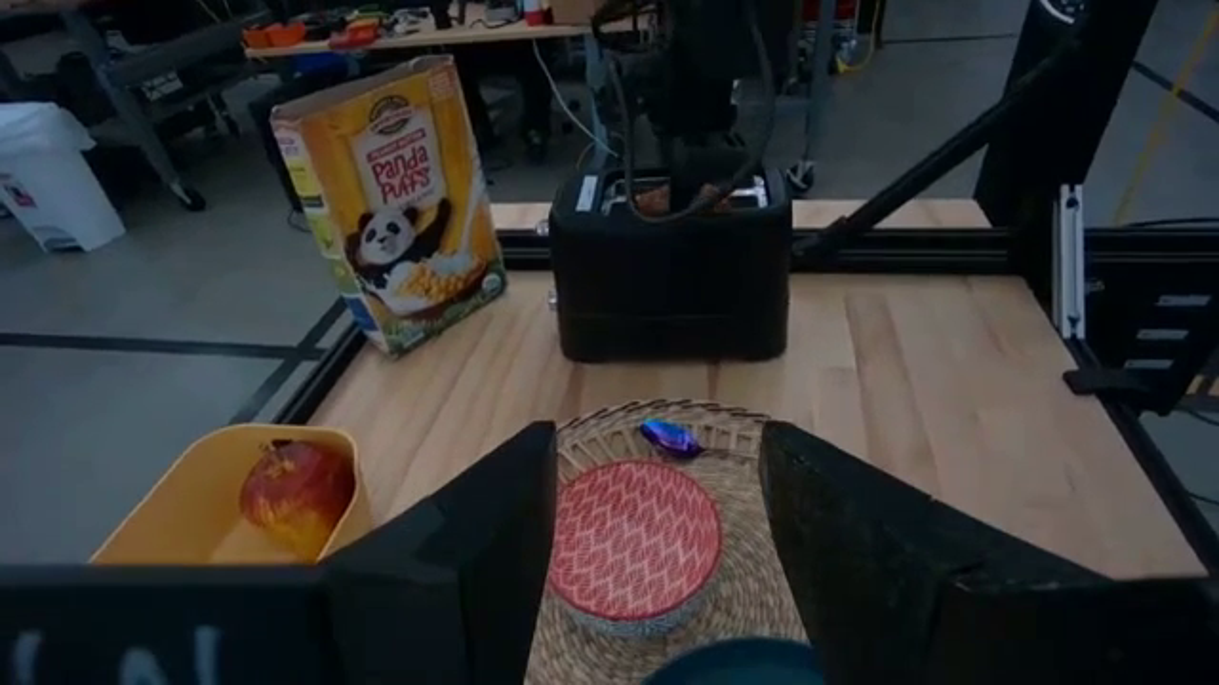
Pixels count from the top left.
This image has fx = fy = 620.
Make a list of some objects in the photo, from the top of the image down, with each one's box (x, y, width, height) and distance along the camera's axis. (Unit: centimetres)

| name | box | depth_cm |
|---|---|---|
| yellow cereal box | [272, 55, 235, 299] | 58.0 |
| white trash bin | [0, 103, 126, 148] | 276.2 |
| black toaster | [549, 171, 243, 191] | 57.0 |
| woven placemat | [526, 400, 282, 285] | 41.9 |
| yellow plastic bin | [91, 424, 280, 141] | 47.1 |
| red apple | [238, 441, 118, 120] | 43.1 |
| red patterned bowl | [549, 460, 173, 177] | 38.8 |

